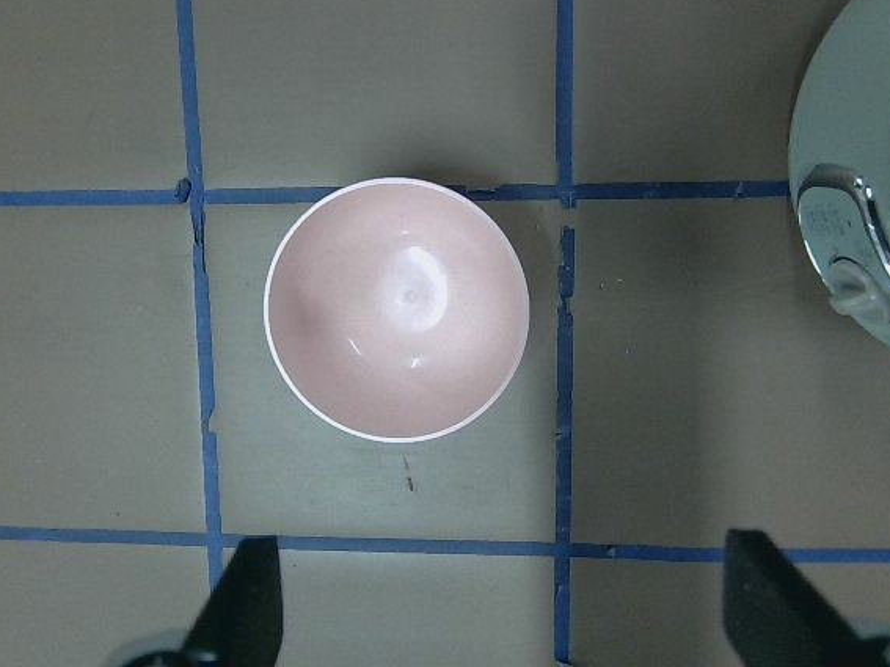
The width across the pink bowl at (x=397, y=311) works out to 15 centimetres.
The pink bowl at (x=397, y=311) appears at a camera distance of 47 centimetres.
